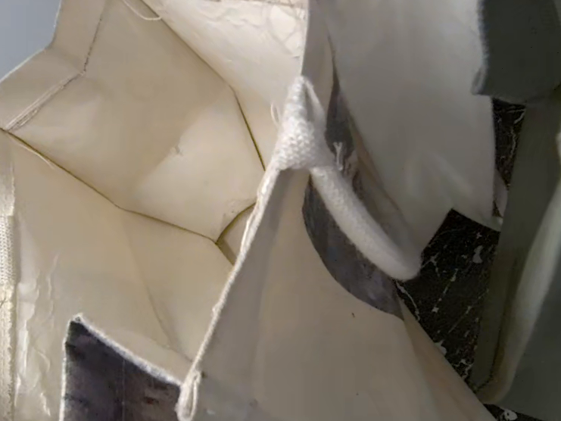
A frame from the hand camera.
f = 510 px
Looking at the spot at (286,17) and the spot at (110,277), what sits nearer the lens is the spot at (286,17).
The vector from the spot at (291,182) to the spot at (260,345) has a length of 2.0 in.
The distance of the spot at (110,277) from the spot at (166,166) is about 4.3 in.
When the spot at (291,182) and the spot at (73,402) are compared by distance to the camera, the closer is the spot at (73,402).
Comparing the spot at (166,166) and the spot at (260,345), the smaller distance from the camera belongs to the spot at (260,345).
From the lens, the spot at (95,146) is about 14.5 in away.
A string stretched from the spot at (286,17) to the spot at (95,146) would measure 7.4 in.
